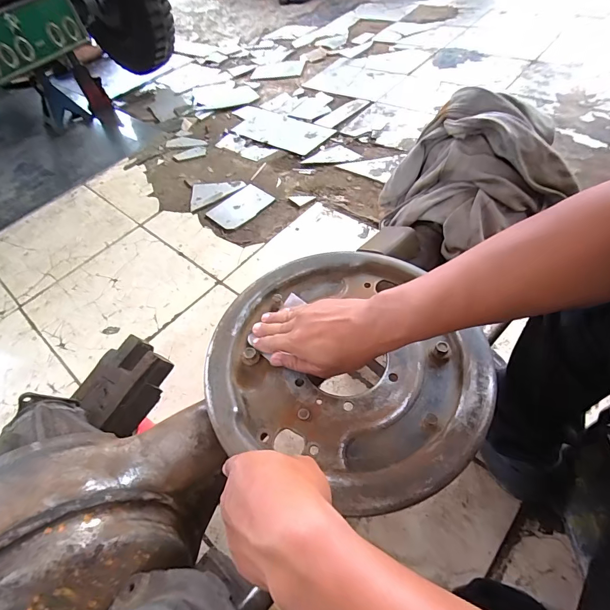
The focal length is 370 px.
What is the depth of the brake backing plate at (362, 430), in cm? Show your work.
Edges: (204, 384), (495, 384)
Actual size ≈ 32.1 cm
Size in pixels = 495 - 204 = 291 px
Distance = focal length * actual size / size in pixels = 370 * 32.1 / 291 = 40.8 cm
